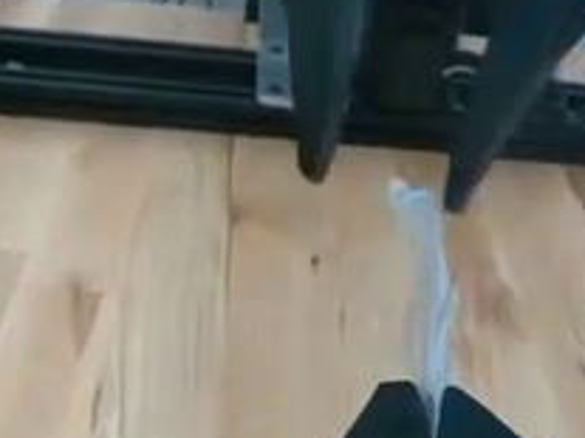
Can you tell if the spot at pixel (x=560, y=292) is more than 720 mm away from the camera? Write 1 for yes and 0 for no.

0

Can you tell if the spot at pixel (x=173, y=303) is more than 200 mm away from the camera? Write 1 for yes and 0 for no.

1

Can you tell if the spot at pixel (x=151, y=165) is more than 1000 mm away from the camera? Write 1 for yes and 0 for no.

0

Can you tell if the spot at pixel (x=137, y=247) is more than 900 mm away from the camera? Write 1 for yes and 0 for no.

0

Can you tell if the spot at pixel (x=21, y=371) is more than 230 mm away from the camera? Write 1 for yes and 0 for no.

1

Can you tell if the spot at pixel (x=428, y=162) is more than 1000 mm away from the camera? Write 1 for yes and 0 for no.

0

